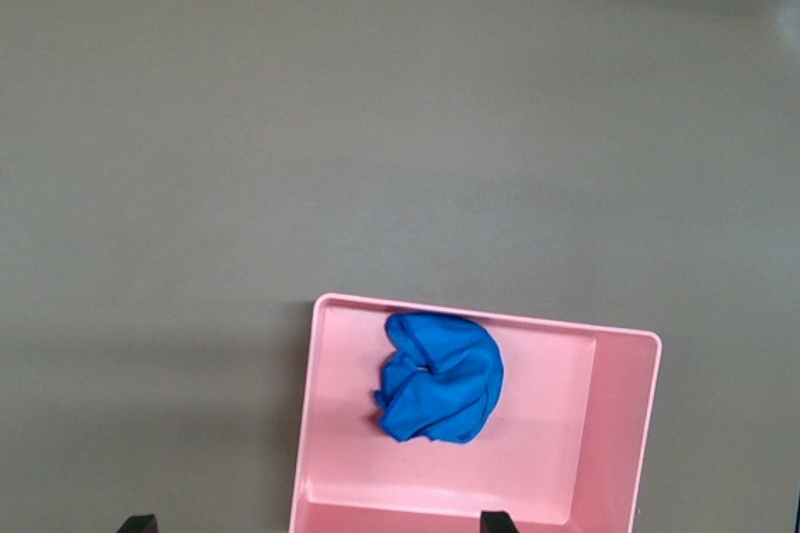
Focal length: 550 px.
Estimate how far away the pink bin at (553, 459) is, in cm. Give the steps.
True size ~ 33.8 cm
Edge pixels: (302, 423), (641, 461)
Size in pixels = sqrt((641 - 302)**2 + (461 - 423)**2) = 341 px
Depth = focal length * true size / size in pixels = 550 * 33.8 / 341 = 54.5 cm
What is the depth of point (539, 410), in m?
0.600
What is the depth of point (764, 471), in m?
0.621
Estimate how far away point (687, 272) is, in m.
0.595
